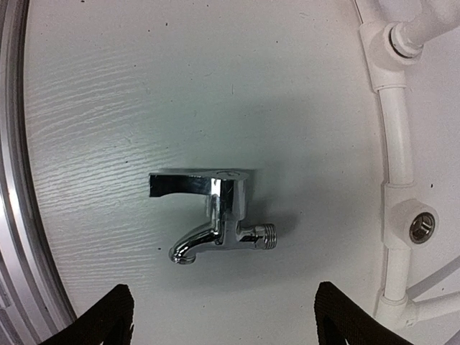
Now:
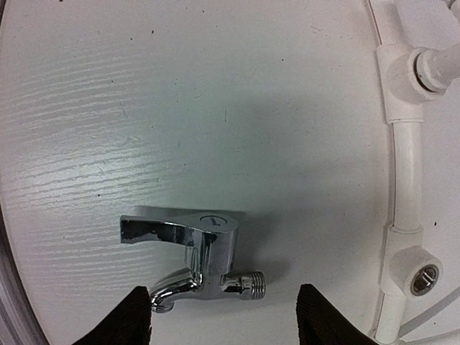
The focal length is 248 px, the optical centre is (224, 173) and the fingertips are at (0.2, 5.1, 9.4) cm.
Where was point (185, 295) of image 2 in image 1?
[206, 245]
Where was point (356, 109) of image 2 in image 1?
[345, 81]
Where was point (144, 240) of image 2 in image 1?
[170, 193]
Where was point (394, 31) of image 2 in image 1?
[372, 11]
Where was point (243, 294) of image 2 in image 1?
[257, 243]
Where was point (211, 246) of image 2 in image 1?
[227, 194]
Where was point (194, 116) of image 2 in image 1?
[206, 91]
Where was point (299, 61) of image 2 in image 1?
[291, 42]
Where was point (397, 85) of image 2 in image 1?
[378, 57]
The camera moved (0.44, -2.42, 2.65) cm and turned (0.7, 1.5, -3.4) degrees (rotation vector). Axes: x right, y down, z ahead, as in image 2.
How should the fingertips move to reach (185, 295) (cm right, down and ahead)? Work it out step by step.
Match in image 1: (206, 245)
Lens distortion: too large to triangulate
Estimated depth ≈ 14.1 cm
Right of the camera ≈ -2.5 cm
Down from the camera ≈ 7.7 cm
Offset = (right, down, depth) - fingertips = (-2.5, 7.7, 14.1) - (0.2, 5.1, 9.4) = (-2.7, 2.6, 4.7) cm
Is that point where the fingertips would close? no
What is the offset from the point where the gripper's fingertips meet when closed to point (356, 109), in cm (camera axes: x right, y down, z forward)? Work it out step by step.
Match in image 1: (345, 81)
Lens distortion: too large to triangulate
Estimated depth ≈ 16.8 cm
Right of the camera ≈ 10.1 cm
Down from the camera ≈ -4.9 cm
Offset = (right, down, depth) - fingertips = (10.1, -4.9, 16.8) - (0.2, 5.1, 9.4) = (9.9, -10.0, 7.4) cm
Is that point where the fingertips would close? no
